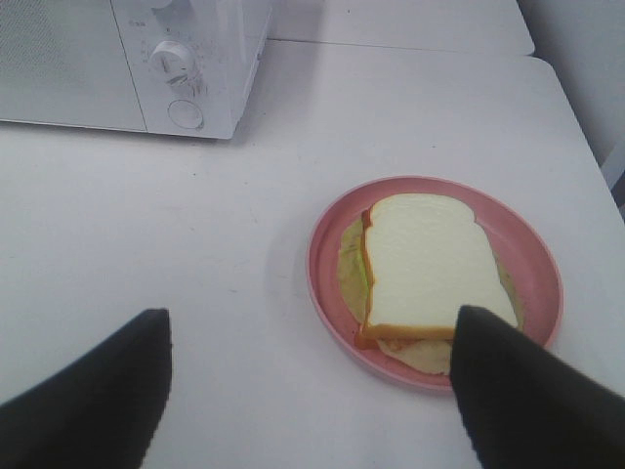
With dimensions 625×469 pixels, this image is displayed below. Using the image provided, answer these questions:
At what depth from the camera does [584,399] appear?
78 millimetres

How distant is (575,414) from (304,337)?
1.078ft

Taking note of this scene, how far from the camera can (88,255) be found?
44.0 centimetres

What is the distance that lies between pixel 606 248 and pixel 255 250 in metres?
0.329

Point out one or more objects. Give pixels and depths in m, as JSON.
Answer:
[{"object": "round pink plate", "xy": [532, 243], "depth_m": 0.434}, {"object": "sandwich", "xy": [425, 269], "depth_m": 0.376}]

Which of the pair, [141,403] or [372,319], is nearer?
[141,403]

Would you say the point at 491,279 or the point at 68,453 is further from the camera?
the point at 491,279

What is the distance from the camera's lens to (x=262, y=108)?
0.594 meters

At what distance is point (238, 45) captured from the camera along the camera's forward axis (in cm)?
50.8

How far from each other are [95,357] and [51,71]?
1.572 ft

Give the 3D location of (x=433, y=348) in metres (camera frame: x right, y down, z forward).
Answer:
(0.090, 0.098, 0.364)

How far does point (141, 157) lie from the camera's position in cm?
53.0

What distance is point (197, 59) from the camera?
0.456m

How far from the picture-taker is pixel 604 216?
491mm

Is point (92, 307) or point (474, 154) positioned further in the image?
point (474, 154)

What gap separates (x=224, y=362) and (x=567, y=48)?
62.6 centimetres

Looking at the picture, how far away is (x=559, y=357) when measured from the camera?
0.388 m

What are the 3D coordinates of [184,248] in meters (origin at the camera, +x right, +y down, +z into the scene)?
(-0.118, 0.030, 0.448)
